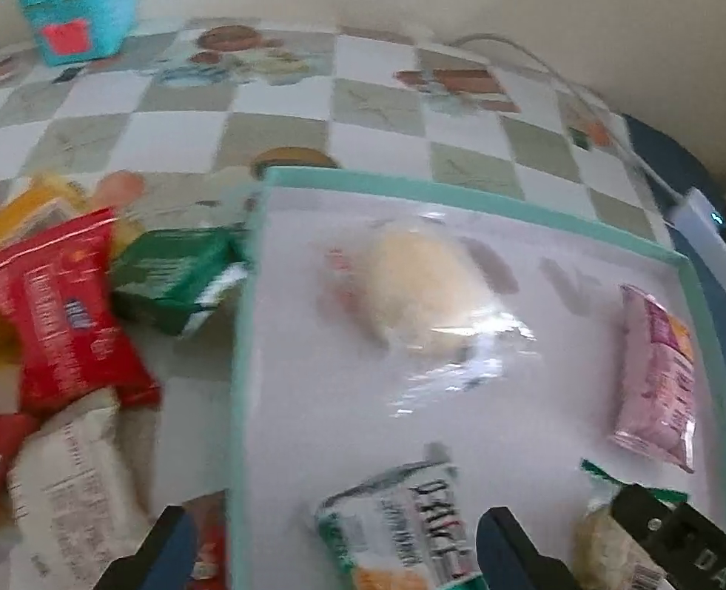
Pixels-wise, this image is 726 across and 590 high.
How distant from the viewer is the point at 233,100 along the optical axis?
0.287m

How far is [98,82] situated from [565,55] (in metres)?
0.420

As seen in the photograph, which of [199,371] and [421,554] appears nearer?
[421,554]

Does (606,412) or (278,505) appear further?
(606,412)

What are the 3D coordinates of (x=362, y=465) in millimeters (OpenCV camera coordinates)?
(0, 71, 181)

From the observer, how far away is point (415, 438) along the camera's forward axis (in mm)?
192

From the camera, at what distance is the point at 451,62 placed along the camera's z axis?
0.360m

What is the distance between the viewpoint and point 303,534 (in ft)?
0.529

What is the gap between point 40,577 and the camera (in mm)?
115

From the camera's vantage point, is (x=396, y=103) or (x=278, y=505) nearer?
(x=278, y=505)

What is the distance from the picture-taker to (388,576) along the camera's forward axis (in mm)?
136

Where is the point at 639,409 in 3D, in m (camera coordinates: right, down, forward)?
(0.142, 0.050, 0.196)

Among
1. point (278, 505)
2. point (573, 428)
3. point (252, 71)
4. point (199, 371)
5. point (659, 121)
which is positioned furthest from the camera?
point (659, 121)

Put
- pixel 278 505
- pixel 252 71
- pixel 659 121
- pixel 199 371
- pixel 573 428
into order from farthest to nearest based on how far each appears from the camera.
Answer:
pixel 659 121, pixel 252 71, pixel 573 428, pixel 199 371, pixel 278 505

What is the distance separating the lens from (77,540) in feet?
0.406

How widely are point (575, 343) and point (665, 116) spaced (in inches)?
15.64

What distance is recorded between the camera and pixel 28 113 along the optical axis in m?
0.256

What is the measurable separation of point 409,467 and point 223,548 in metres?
0.079

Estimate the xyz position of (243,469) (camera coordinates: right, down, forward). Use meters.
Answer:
(-0.048, 0.069, 0.169)

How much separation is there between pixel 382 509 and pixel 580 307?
179 mm

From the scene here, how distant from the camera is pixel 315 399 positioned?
191 millimetres

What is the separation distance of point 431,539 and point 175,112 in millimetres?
290

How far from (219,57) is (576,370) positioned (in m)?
0.335
